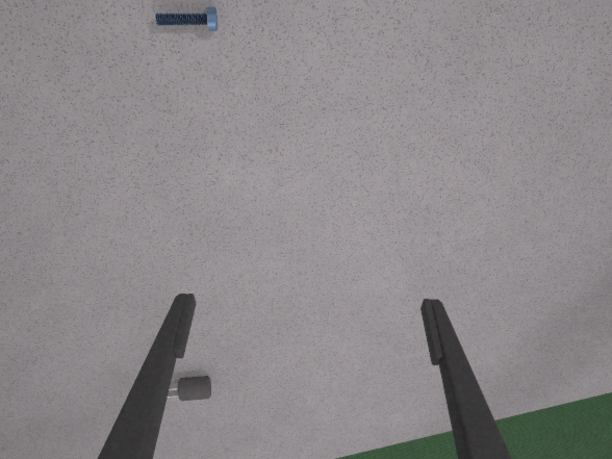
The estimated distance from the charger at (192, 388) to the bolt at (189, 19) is 329 millimeters.
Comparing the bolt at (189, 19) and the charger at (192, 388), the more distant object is the charger.
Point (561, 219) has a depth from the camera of 355 millimeters.
